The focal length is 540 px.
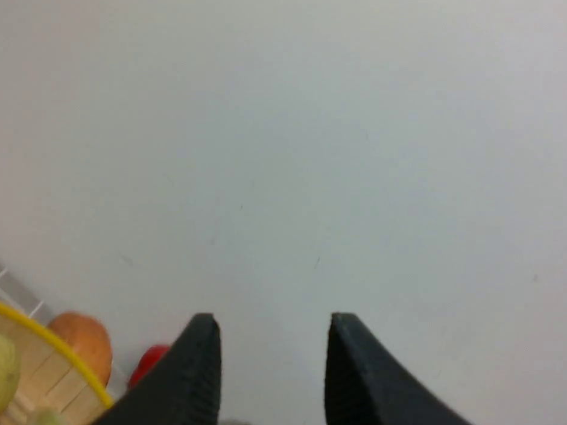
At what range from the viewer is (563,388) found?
2.231 feet

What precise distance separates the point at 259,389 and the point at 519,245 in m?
0.339

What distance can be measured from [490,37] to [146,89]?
1.141 feet

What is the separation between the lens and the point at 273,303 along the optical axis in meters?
0.609

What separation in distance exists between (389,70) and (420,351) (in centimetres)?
32.4

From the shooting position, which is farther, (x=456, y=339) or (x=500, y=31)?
(x=456, y=339)

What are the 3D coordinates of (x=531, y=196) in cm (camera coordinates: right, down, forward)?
(27.2, -1.8, 61.2)

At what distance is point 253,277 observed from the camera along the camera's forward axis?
599 millimetres

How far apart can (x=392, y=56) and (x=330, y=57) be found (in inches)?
2.47

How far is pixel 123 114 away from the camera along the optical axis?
54.0 cm

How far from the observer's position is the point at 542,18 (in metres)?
0.557

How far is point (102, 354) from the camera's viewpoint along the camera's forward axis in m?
0.479

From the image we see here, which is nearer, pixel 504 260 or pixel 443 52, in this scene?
pixel 443 52

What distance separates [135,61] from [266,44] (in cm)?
12.9

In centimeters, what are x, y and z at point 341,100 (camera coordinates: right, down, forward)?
(5.9, -11.5, 56.1)

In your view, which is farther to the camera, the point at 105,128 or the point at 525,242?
the point at 525,242

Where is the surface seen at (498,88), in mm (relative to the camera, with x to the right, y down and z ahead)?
(222, -128, 574)

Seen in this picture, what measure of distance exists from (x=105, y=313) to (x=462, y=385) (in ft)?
1.404

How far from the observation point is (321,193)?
585 millimetres

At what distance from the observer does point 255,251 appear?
0.592 meters

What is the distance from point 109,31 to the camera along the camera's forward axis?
20.40 inches
